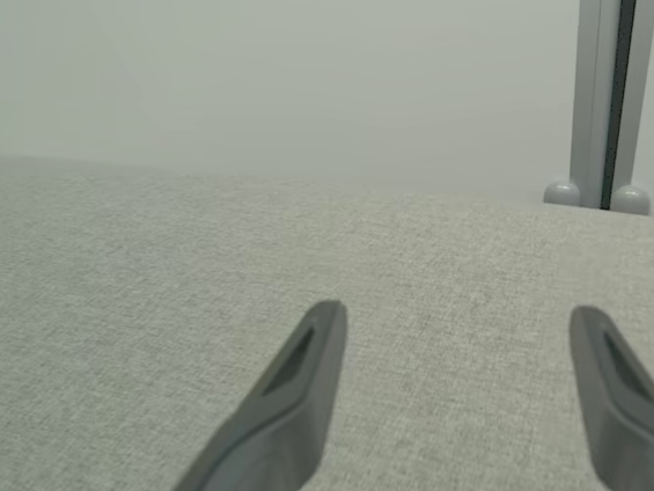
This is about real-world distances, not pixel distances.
<question>what is distance between pixel (362, 381) and pixel (401, 471)</question>
<answer>Approximately 4.0 cm.</answer>
<question>Tell me the distance between pixel (330, 156) and pixel (508, 226).</question>
<answer>Approximately 43.8 cm.</answer>
<question>Need to know the nearer one: pixel (49, 251) or pixel (511, 386).</question>
<answer>Pixel (511, 386).</answer>
<question>In terms of depth, which comes first from the camera: pixel (362, 381) or pixel (653, 22)?</question>
<answer>Pixel (362, 381).</answer>
<question>Is pixel (330, 156) further back in the scene than pixel (508, 226)? (Y/N)</question>
<answer>Y.</answer>
